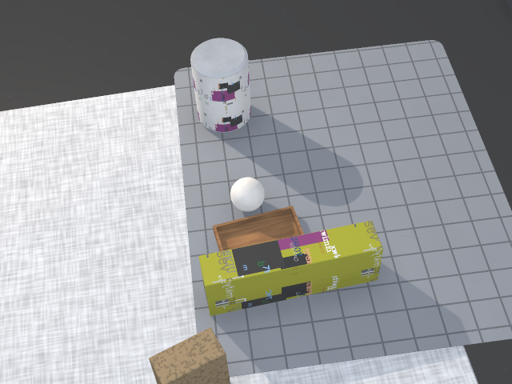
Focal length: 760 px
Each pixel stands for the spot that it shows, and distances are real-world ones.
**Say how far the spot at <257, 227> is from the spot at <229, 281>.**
13.3 cm

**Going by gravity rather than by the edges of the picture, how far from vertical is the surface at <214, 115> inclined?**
0°

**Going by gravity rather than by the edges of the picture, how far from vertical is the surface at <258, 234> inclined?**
90°

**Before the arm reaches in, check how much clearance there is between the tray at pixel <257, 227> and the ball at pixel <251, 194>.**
0.7 cm

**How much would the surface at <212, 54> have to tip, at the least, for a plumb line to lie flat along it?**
90°

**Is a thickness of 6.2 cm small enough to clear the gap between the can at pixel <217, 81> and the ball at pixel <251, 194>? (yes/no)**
Yes

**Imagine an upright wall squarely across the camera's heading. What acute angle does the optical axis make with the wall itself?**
38°

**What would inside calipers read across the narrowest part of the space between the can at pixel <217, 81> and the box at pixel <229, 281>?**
22.9 cm

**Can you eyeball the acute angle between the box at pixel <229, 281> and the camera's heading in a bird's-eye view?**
80°

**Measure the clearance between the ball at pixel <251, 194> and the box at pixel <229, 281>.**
8.3 cm

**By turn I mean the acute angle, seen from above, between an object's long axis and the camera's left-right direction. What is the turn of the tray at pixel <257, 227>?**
16°

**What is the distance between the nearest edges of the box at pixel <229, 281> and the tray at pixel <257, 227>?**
2.4 cm

